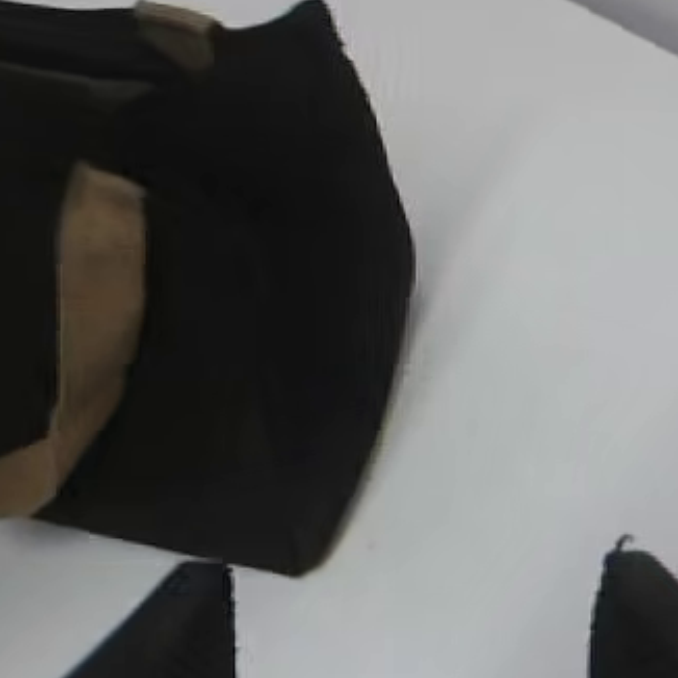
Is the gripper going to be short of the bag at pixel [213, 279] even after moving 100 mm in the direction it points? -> yes
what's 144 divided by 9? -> 144 divided by 9 is 16.
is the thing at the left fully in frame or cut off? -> It's cut off by the left edge of the photo.
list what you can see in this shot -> A black bag-like item with tan straps, a white surface, and two dark gripper fingertips at the bottom edge.
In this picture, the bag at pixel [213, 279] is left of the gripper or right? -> left
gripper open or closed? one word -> Open
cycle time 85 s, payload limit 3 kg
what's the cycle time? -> The cycle time is 85 s.
